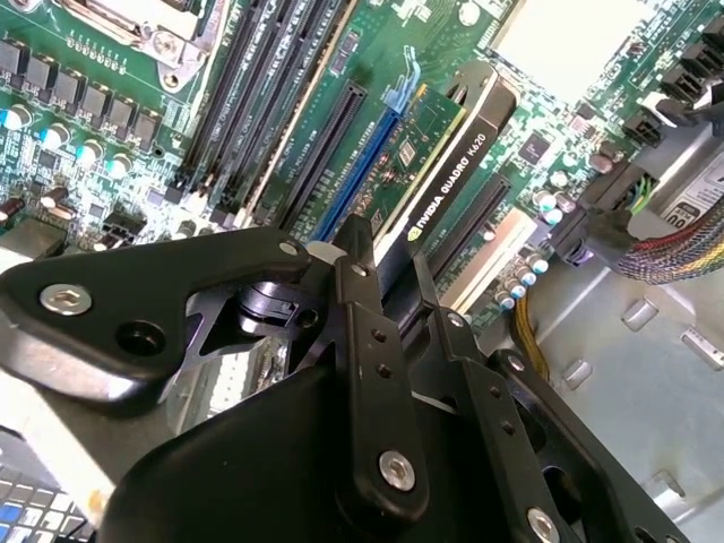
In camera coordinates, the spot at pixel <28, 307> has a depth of six centimetres.
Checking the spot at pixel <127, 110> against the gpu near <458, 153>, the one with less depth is the gpu near <458, 153>.
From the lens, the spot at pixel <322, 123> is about twenty centimetres away.
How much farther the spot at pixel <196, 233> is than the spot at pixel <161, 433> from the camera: fifteen centimetres.
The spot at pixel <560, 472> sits nine centimetres from the camera.
